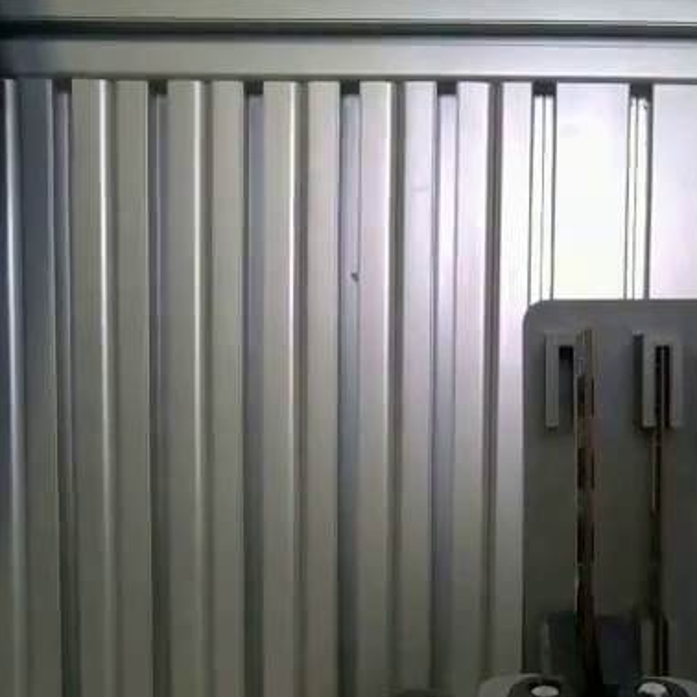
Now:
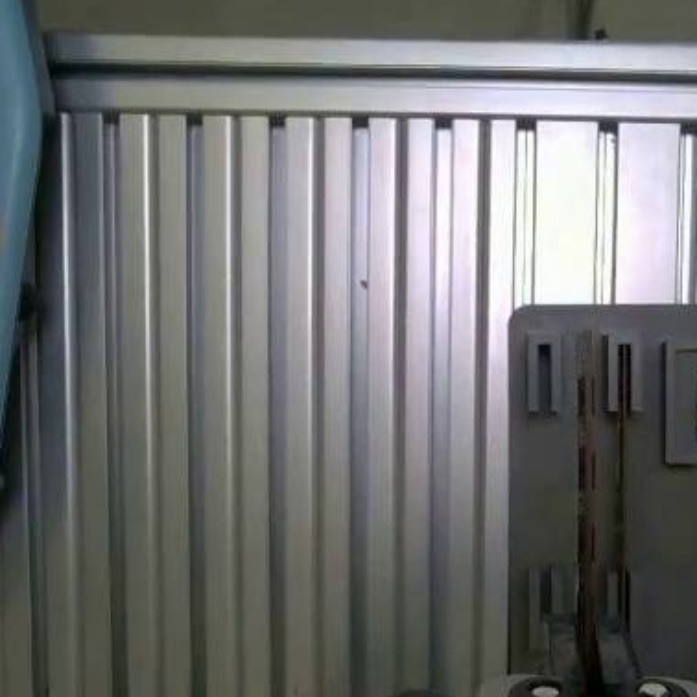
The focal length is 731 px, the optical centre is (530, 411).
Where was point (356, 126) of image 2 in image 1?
[346, 92]
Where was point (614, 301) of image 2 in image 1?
[649, 295]
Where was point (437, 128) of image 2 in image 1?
[440, 93]
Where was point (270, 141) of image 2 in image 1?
[245, 110]
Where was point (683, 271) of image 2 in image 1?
out of view
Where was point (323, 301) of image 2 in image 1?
[306, 295]
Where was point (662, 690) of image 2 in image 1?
on the gripper
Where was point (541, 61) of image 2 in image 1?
[562, 14]
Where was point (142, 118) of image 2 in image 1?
[98, 85]
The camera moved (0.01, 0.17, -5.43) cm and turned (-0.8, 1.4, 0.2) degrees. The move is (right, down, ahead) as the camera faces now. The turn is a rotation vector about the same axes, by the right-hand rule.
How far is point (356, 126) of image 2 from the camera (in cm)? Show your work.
Match in image 1: (346, 92)
Lens distortion: small
Corrected for the turn = (346, 92) rotated by (0.8, -1.4, -0.2) degrees = (325, 78)
Disparity in y = 78 − 126 = -48 px
Pixels from centre = 78 − 411 = -333 px
Depth = (focal length × move down − pixels from centre × move ahead) / disparity = (731 × 0.17 − (-333) × (-5.43)) / (-48) = (124.27 − 1808.19) / (-48) = -1683.92 / (-48) = 35.1 cm
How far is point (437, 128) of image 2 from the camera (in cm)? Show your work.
Match in image 1: (440, 93)
Lens distortion: small
Corrected for the turn = (440, 93) rotated by (0.8, -1.4, -0.2) degrees = (420, 80)
Disparity in y = 80 − 128 = -48 px
Pixels from centre = 80 − 411 = -331 px
Depth = (focal length × move down − pixels from centre × move ahead) / disparity = (731 × 0.17 − (-331) × (-5.43)) / (-48) = (124.27 − 1797.33) / (-48) = -1673.06 / (-48) = 34.9 cm
